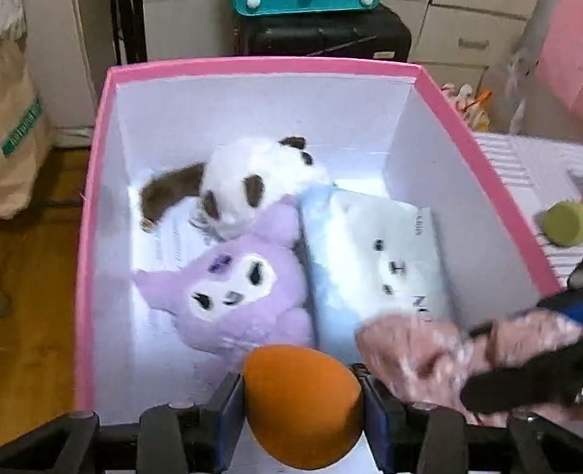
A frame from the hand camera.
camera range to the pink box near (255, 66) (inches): 10.8
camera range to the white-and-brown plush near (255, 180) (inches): 10.3
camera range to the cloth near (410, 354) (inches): 5.4
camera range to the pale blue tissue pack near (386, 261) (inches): 10.2
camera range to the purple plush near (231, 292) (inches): 9.6
